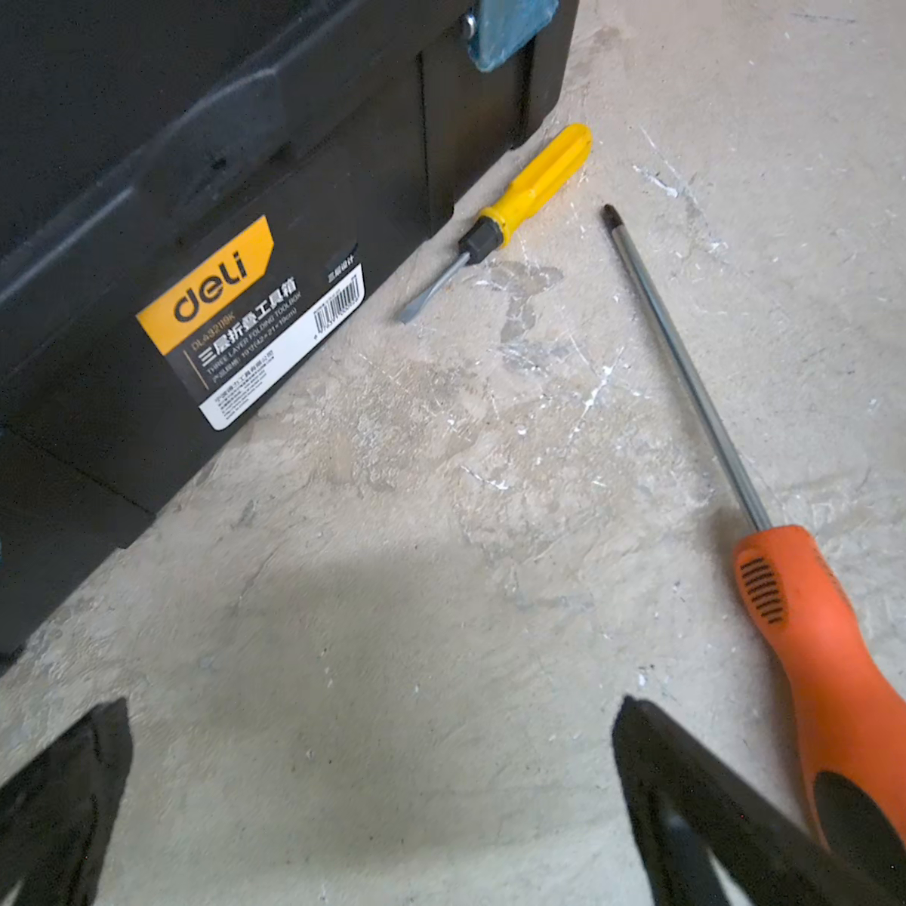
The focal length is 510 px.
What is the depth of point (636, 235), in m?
0.228
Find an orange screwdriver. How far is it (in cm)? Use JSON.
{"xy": [893, 803], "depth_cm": 11.7}
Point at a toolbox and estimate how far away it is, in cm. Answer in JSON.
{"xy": [23, 231], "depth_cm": 11.1}
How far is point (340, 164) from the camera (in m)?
0.168
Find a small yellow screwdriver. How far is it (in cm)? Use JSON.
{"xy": [556, 164], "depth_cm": 23.4}
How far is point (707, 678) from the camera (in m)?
0.157
